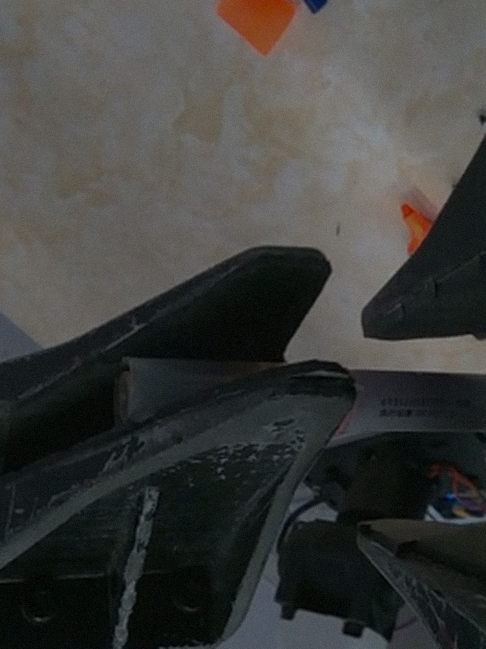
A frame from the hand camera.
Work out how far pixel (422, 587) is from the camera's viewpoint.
4.0 inches
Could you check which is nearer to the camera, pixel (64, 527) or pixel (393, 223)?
pixel (64, 527)
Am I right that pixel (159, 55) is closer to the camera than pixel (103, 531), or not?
no
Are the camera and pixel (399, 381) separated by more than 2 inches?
yes
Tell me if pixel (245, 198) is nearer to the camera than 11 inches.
no
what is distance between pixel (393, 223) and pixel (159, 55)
6.1 inches
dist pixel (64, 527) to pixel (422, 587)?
2.4 inches
